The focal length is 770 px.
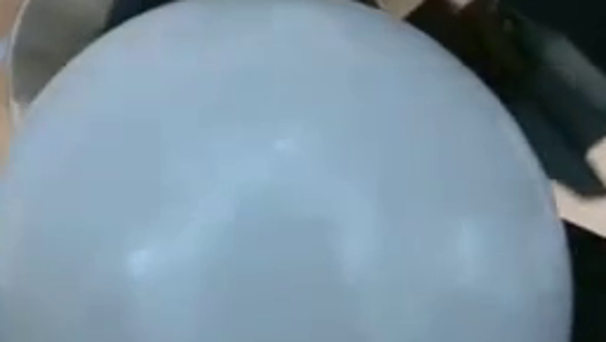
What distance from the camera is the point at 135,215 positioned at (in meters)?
0.067

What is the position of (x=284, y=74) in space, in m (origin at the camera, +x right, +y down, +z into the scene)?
(-0.002, -0.009, 0.070)

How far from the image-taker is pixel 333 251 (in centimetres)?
6.8

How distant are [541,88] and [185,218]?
0.098 meters

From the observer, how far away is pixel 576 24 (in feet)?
0.265

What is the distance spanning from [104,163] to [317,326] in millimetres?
24

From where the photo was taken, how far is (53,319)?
0.068 meters

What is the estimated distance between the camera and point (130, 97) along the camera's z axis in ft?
0.231

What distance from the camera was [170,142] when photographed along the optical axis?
6.8 centimetres

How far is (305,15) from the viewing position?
75 mm

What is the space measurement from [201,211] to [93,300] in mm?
13

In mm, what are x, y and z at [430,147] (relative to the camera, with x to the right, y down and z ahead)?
(11, -2, 72)

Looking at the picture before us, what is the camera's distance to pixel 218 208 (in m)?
0.067

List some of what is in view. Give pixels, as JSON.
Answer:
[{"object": "round grey disc", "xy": [93, 5]}]
